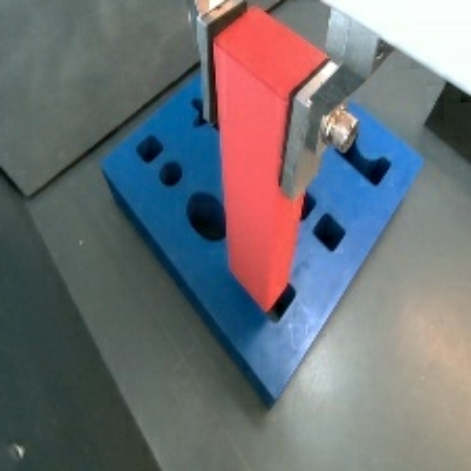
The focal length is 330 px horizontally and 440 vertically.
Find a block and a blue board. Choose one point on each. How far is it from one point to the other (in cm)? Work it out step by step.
Block: pixel (260, 61), depth ≈ 12.4 cm
Blue board: pixel (166, 176), depth ≈ 33.2 cm
Offset in the image plane ≈ 8.2 cm
Depth offset = 33.2 - 12.4 = 20.8 cm
Straight-line distance = √(offset in the image plane² + depth offset²) = √(8.2² + 20.8²) = 22.4 cm
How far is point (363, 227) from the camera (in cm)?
29.5
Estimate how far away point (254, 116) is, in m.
0.133
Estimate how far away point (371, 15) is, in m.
0.076
